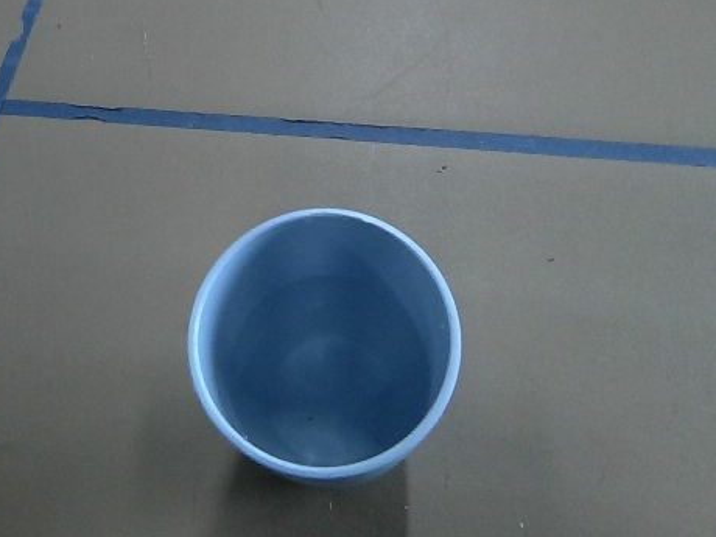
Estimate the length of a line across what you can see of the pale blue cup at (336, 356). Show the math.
Real size: about 7.8 cm
Edges: (228, 249), (421, 441)
Apparent size = sqrt((421 - 228)^2 + (441 - 249)^2) = 272 px
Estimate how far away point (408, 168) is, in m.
0.349
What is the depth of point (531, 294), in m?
0.313
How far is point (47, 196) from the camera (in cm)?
35.9
